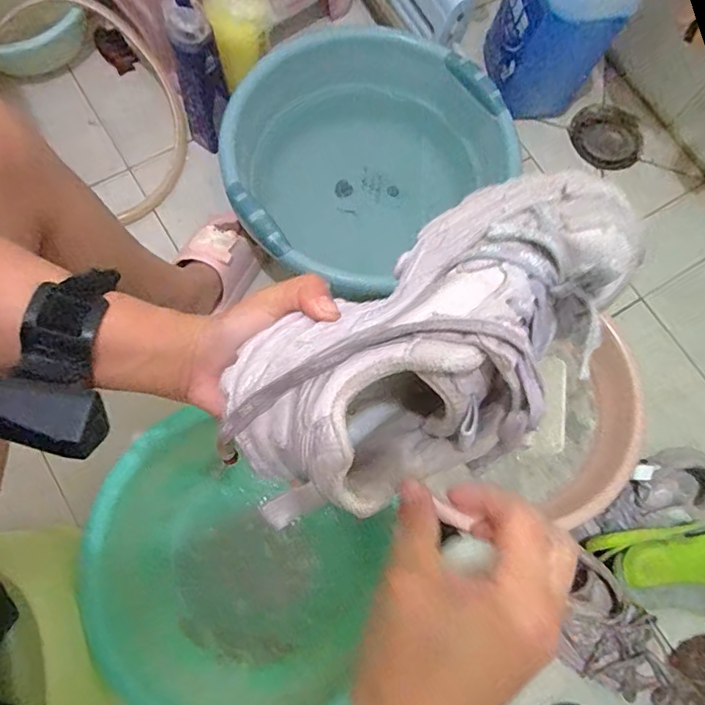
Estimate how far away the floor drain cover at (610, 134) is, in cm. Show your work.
Edge pixels: (569, 138), (643, 138)
Real size parallel to the image plane ≈ 12.1 cm
Size in pixels = 643 - 569 = 74 px
Focal length ≈ 500 px
Depth = focal length * real size / size in pixels = 500 * 12.1 / 74 = 81.8 cm
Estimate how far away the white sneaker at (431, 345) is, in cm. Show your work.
Edge pixels: (249, 466), (636, 214)
Real size parallel to the image plane ≈ 22.8 cm
Size in pixels = sqrt((636 - 249)^2 + (466 - 214)^2) = 462 px
Depth = focal length * real size / size in pixels = 500 * 22.8 / 462 = 24.7 cm
